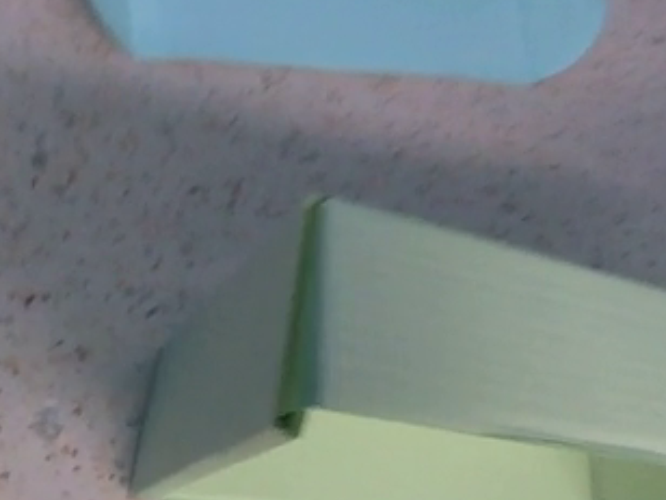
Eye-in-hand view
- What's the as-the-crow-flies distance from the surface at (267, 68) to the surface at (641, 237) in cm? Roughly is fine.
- 15 cm.
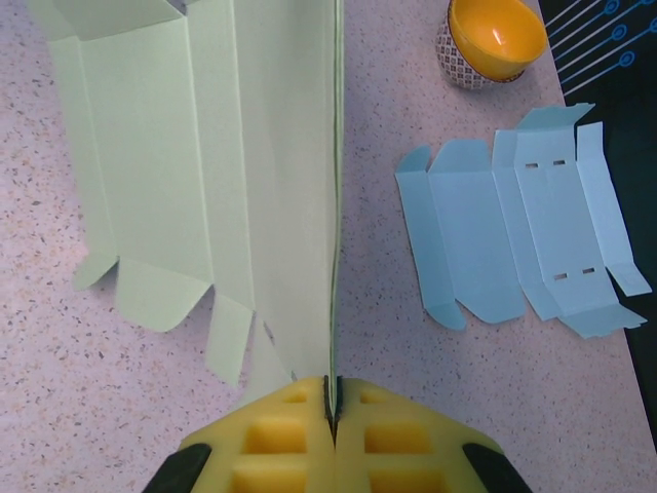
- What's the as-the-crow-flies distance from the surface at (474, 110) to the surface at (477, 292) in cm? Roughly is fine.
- 23 cm.
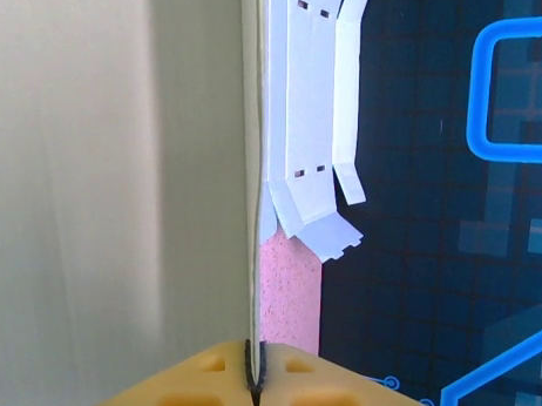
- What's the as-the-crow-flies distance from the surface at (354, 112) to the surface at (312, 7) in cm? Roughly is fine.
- 13 cm.
